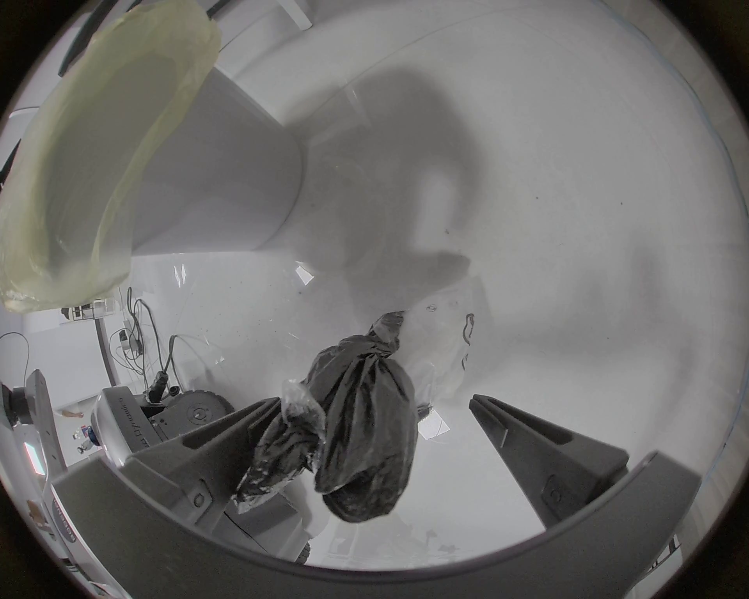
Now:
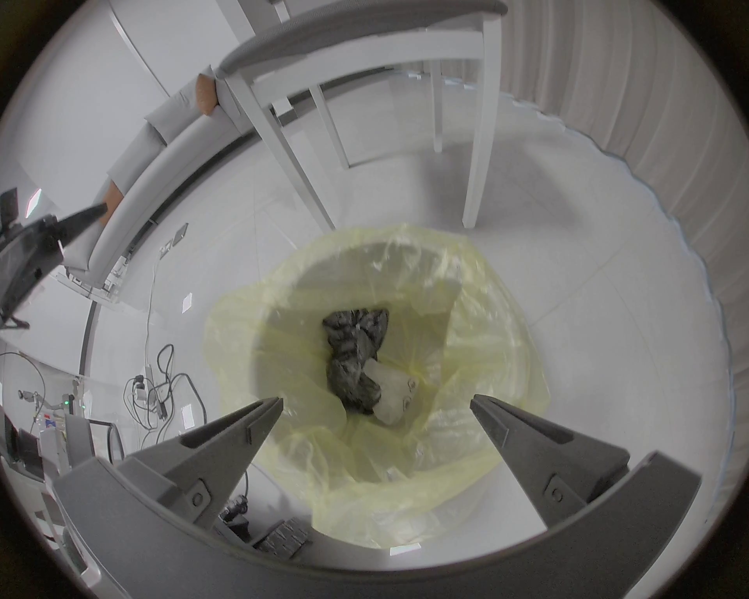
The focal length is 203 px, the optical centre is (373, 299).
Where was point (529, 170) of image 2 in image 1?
out of view
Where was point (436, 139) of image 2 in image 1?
out of view
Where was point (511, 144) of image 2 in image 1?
out of view
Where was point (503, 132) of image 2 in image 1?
out of view
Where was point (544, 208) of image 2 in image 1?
out of view
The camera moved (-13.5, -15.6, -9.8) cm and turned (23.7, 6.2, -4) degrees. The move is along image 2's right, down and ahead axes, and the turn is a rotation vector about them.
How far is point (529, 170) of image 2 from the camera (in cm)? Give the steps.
Same point in image 1: out of view, so can't triangulate
Depth ~ 39.8 cm
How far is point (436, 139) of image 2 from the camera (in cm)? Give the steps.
Same point in image 1: out of view, so can't triangulate
Depth ~ 47.1 cm
